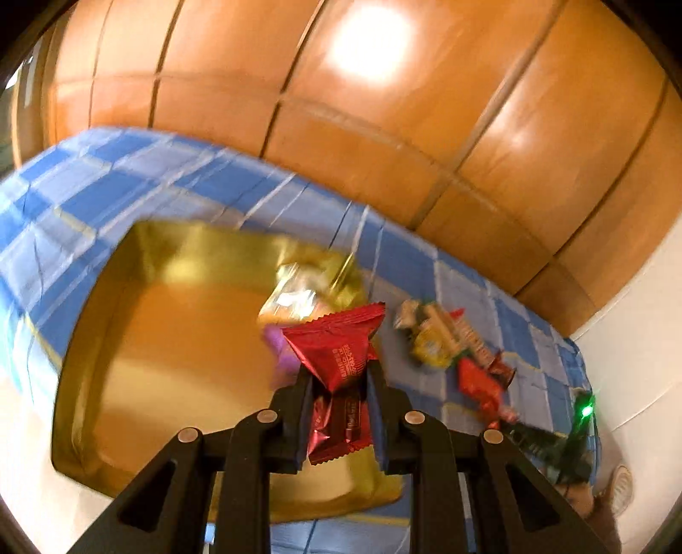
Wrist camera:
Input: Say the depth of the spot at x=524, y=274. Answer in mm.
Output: It's about 589 millimeters away.
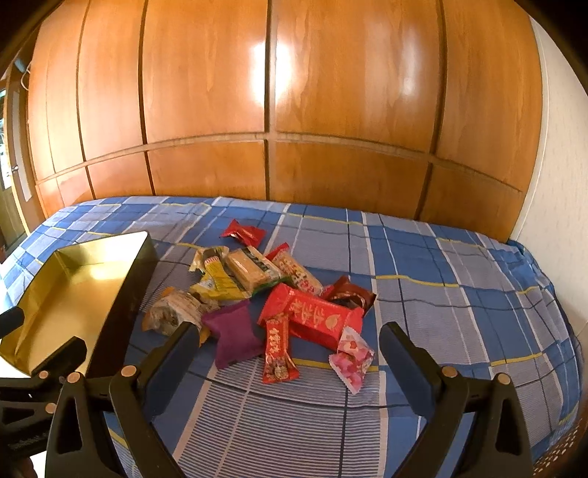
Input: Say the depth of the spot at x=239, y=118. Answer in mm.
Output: It's about 446 millimeters away.
